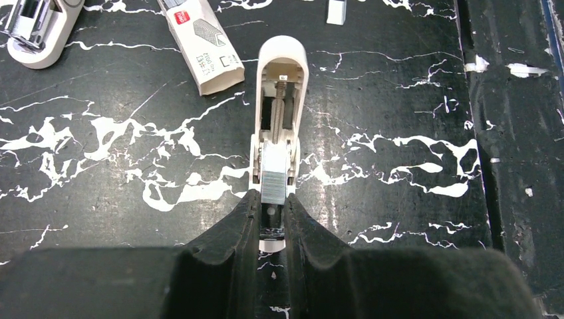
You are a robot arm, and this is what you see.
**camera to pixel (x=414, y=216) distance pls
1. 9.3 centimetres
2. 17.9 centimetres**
2

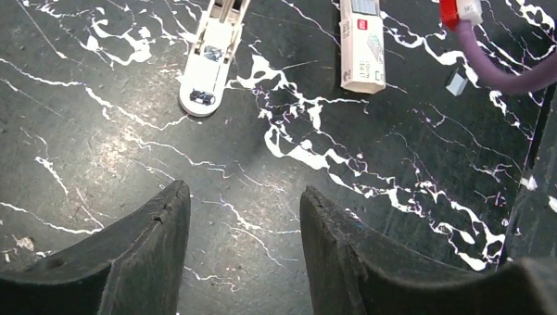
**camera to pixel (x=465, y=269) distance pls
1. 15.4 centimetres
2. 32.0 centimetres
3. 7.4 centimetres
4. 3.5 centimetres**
2

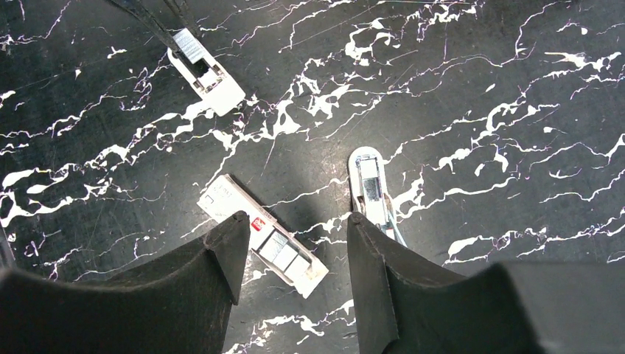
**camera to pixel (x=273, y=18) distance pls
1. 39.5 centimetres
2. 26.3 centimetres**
2

